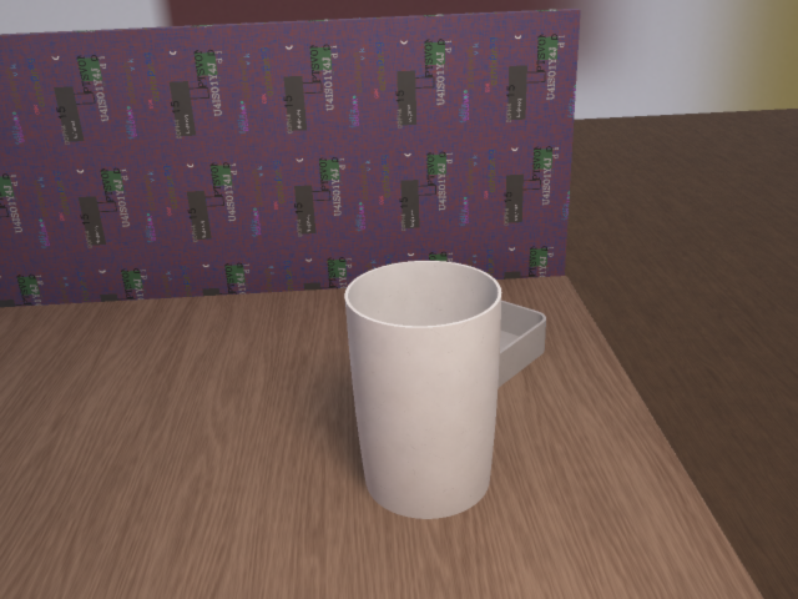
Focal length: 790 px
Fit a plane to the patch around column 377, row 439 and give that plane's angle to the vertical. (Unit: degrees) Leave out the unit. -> 3
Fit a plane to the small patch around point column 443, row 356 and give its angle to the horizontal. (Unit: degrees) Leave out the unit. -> 90
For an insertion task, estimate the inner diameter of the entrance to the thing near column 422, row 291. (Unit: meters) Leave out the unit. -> 0.132
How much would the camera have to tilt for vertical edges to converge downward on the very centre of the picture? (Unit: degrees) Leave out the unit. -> 64
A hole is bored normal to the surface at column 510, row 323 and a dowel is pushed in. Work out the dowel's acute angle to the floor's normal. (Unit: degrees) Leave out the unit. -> 90
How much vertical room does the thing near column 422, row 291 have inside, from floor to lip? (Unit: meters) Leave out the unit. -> 0.200
